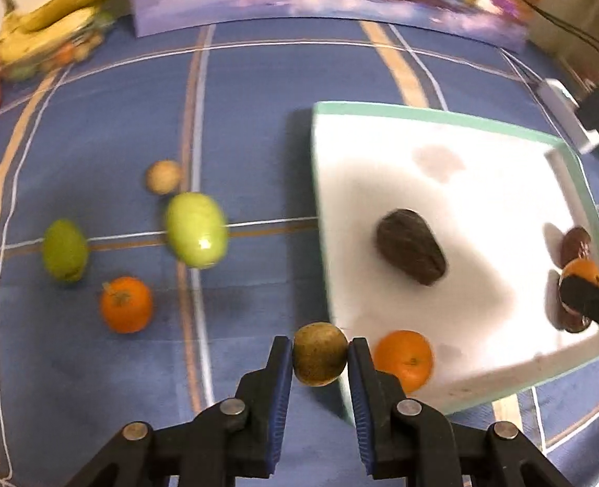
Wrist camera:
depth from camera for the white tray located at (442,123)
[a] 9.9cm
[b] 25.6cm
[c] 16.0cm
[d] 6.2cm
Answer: b
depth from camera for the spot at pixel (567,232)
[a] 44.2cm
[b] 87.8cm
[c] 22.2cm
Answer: c
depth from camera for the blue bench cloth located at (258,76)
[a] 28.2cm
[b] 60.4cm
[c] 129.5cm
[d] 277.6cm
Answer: a
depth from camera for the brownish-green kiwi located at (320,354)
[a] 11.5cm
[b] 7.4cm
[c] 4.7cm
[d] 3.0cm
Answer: a
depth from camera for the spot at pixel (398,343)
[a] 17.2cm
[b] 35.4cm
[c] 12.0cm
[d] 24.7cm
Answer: a
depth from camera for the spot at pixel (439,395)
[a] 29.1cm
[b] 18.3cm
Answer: b
